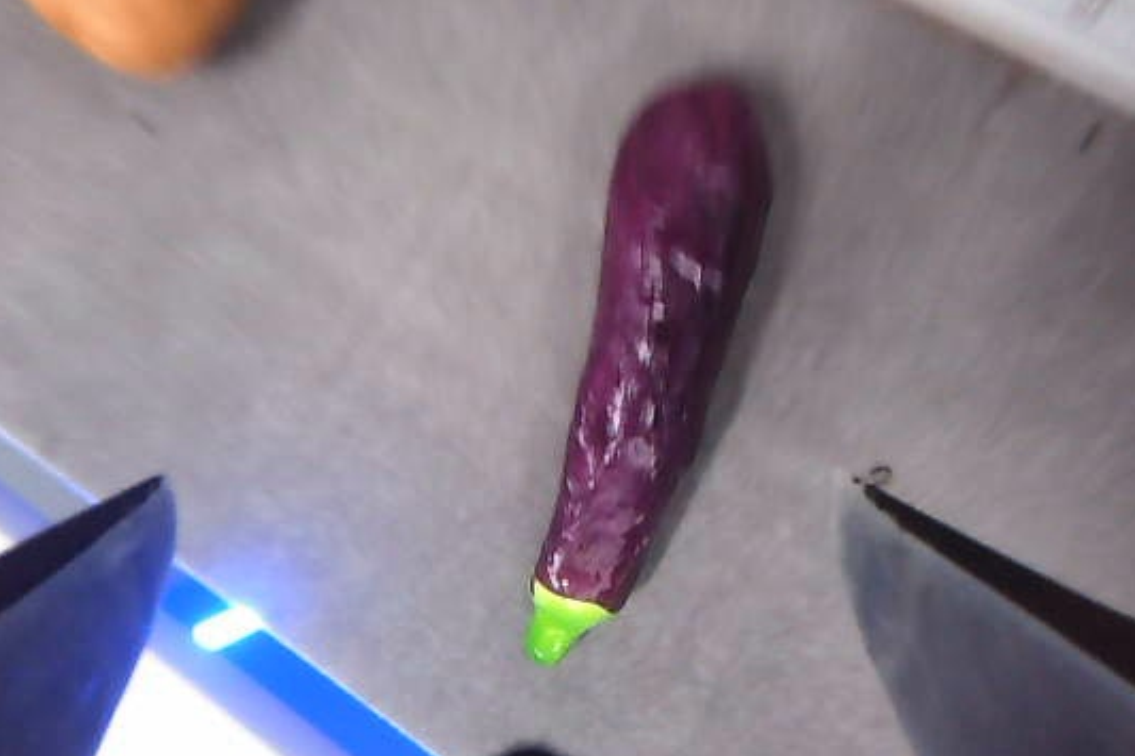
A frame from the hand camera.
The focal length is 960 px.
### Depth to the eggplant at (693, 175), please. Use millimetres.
246 millimetres

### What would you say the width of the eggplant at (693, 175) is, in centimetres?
3.5 centimetres

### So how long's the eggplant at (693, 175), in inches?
5.9 inches

